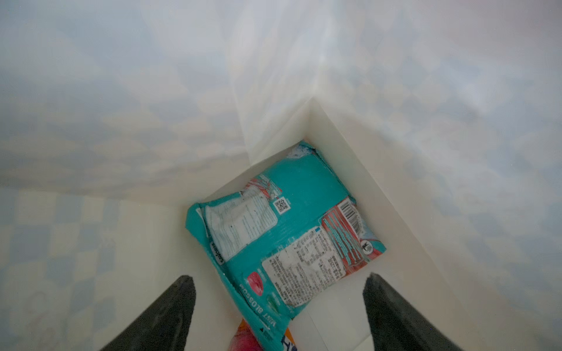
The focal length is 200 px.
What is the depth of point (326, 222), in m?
0.198
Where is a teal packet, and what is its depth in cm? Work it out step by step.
Pixel: (284, 235)
Edges: (225, 285), (355, 202)
Size in pixels = √((355 − 225)² + (285 − 202)²) = 154 px
Actual size ≈ 15.3 cm
Distance = focal length × actual size / size in pixels = 200 × 15.3 / 154 = 19.9 cm
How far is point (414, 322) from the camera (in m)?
0.066
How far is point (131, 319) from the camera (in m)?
0.172
